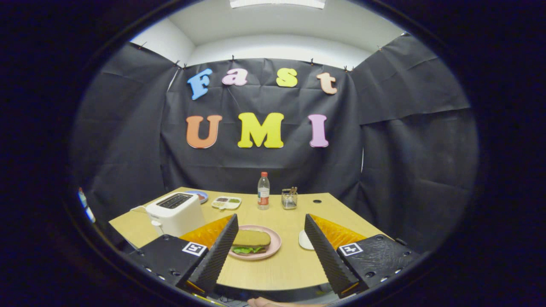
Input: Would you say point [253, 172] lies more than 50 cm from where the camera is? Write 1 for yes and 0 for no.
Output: 1
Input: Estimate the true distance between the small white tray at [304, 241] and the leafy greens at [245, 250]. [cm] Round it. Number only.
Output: 21
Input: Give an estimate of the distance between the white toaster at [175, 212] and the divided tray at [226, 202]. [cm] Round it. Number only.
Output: 43
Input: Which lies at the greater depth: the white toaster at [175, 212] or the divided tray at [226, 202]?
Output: divided tray
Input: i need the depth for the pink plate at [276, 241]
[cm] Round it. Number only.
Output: 37
